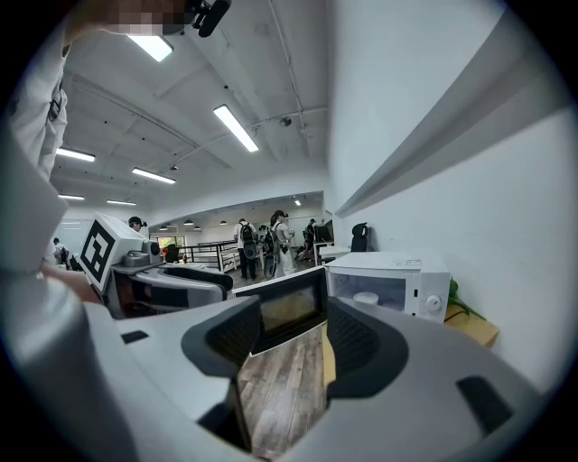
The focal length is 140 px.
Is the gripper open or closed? The gripper is open, with a gap between its two dark pads.
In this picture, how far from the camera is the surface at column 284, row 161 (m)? 3.49 m
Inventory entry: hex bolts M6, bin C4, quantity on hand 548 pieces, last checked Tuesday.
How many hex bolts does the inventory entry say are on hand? The entry lists 548 pieces on hand.
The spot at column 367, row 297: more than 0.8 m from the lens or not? No
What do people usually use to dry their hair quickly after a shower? A hair dryer
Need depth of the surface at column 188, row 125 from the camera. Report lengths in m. 1.73 m
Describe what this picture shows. A wide-angle view past a gripper's jaws shows a white microwave-like appliance beside a white wall, with several people standing in a large room with ceiling lights behind it.
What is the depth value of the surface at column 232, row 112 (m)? 1.49 m
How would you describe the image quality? Fisheye distortion with dark corners, slightly soft
